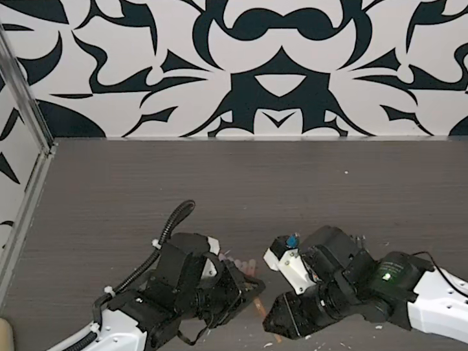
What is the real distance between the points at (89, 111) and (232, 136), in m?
0.357
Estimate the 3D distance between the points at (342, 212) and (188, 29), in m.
0.520
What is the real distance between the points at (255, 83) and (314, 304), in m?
0.631
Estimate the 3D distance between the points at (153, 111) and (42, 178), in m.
0.319
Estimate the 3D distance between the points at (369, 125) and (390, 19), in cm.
29.2
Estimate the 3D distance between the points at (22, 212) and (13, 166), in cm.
11.4
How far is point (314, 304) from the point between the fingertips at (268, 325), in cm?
13.0
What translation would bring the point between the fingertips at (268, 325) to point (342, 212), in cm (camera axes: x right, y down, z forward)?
17.2, -16.3, 32.3
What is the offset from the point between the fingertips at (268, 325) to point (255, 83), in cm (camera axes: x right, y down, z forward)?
-2.3, -46.2, 37.5
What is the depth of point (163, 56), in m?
1.100
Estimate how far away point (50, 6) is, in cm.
100.6
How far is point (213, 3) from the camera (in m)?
1.001
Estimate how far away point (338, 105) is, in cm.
121.5
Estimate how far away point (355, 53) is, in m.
1.098
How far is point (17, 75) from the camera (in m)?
1.105
